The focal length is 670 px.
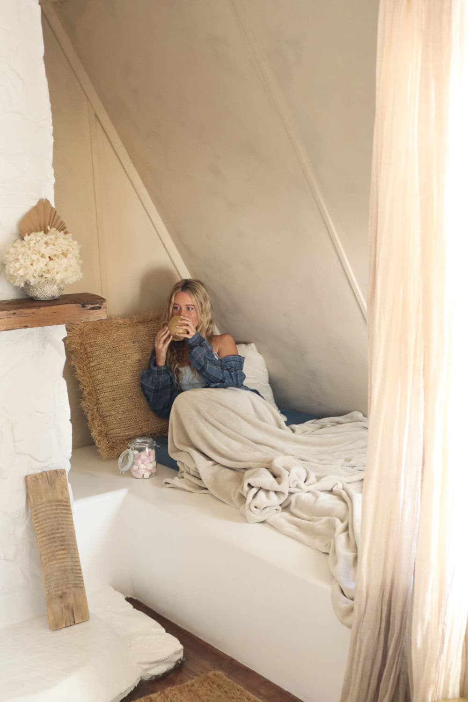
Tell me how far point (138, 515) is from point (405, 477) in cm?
154

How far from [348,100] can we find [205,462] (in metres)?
1.52

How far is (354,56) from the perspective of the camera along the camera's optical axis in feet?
7.15

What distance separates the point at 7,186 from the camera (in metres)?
2.21

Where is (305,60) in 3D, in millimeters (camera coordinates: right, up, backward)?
(248, 1011, -2326)

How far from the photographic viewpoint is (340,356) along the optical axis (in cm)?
327

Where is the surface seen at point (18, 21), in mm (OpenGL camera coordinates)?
(-695, 1064, -2164)

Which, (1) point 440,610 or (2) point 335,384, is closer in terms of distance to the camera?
(1) point 440,610

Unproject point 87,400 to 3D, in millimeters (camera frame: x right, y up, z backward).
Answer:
(-708, -241, -3230)

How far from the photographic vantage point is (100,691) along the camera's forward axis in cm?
214

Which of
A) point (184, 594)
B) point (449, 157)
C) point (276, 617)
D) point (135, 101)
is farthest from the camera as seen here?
point (135, 101)

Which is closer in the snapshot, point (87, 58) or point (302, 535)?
point (302, 535)

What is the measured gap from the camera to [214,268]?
11.6ft

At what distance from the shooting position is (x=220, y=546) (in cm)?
242

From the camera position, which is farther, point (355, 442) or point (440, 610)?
point (355, 442)

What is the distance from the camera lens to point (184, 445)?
297cm

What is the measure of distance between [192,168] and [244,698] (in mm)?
2224

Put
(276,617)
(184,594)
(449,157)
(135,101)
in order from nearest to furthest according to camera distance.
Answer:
(449,157)
(276,617)
(184,594)
(135,101)

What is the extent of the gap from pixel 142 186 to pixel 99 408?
3.88ft

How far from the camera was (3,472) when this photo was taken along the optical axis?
2.30 metres

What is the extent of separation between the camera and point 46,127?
2266 millimetres

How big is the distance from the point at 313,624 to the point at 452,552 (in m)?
0.79

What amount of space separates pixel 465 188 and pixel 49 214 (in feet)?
4.68
